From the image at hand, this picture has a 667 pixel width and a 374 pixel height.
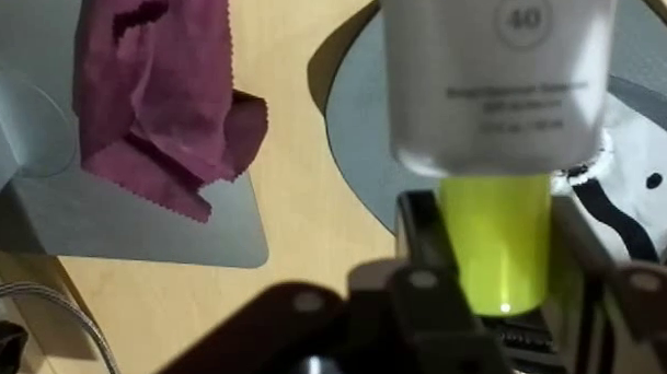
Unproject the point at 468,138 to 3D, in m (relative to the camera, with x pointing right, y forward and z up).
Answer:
(0.025, 0.146, 0.009)

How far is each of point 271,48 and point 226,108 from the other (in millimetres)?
38

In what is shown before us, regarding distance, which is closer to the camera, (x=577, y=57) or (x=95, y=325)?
(x=577, y=57)

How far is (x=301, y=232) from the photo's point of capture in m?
0.497

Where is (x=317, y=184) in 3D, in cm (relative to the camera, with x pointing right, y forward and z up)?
(-0.9, 46.4, 0.2)

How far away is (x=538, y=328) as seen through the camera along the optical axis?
0.450 metres

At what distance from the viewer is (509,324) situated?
1.479 ft

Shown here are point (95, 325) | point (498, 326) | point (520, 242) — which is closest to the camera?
point (520, 242)

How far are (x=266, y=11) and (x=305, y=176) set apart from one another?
111 mm

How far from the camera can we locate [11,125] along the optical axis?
0.460m

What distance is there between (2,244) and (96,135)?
0.204 meters

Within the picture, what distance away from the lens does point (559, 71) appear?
141 mm

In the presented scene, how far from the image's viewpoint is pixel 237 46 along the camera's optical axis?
404 mm

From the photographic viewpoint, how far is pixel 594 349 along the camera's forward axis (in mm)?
141

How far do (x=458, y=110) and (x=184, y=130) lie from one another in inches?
10.49

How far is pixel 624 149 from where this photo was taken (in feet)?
1.274

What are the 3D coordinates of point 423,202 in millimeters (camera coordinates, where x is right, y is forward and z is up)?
(18, 158, -3)

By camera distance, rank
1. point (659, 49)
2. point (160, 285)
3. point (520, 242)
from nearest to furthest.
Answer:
point (520, 242) < point (659, 49) < point (160, 285)

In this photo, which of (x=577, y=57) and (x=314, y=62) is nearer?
(x=577, y=57)

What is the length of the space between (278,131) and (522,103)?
0.999 feet

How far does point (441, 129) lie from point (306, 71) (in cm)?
26.6

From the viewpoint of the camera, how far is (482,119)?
14.4 cm

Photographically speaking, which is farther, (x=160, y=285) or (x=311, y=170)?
(x=160, y=285)
